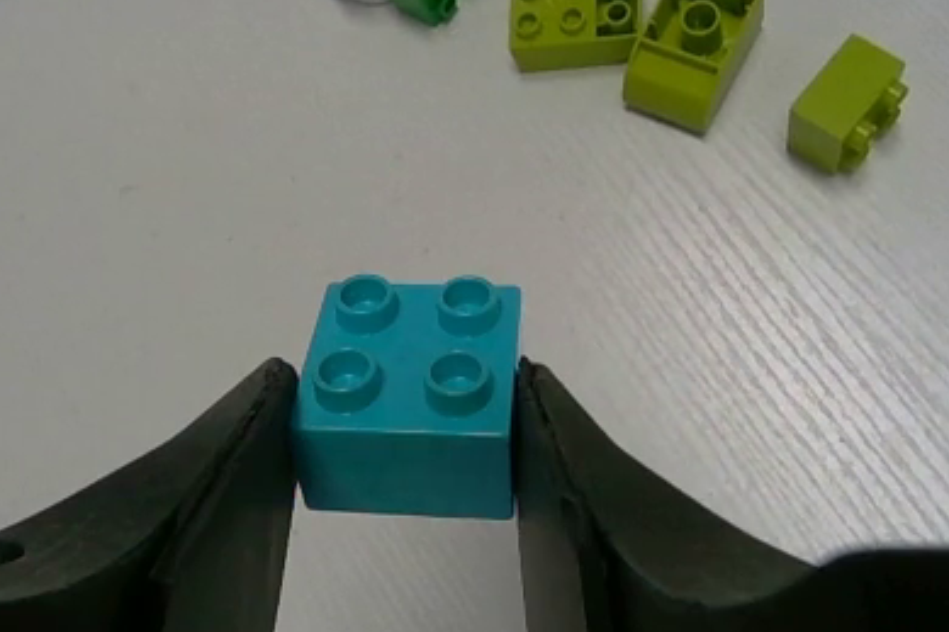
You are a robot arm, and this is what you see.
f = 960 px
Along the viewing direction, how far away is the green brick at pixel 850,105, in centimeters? 29.0 cm.
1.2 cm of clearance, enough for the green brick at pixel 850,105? Nope.
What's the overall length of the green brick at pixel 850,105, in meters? 0.041 m.
